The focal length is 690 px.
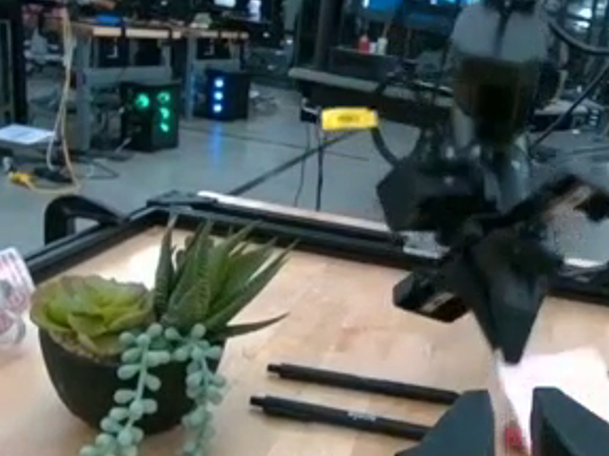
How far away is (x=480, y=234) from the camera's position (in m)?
0.435

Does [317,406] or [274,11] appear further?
[274,11]

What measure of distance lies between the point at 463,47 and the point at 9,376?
34.9cm

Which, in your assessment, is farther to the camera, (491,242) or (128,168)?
(128,168)

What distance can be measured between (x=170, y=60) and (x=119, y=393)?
4.218 metres

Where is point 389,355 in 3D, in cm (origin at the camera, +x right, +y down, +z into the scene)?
(6.7, 10.0, 53.5)

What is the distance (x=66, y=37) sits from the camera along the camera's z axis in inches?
148.69

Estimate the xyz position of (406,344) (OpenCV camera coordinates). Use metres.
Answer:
(0.084, 0.096, 0.555)

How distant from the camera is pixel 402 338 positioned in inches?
22.37

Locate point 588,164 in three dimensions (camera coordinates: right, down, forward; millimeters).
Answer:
(164, -38, 379)

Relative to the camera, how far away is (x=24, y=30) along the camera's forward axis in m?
3.941

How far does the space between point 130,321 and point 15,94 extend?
3.952 meters

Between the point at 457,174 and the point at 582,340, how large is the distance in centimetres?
26.9

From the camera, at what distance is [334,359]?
20.50 inches

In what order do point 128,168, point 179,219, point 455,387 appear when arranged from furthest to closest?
point 128,168 → point 179,219 → point 455,387

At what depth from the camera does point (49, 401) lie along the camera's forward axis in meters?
0.440

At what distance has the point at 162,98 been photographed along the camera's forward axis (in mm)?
4155

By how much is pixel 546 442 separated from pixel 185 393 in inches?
13.34

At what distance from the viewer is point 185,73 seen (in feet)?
14.647

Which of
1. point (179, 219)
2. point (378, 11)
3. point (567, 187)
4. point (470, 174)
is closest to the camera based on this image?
point (567, 187)

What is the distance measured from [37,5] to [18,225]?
1.333m

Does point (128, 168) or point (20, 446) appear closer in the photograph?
point (20, 446)

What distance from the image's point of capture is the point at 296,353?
52.8cm
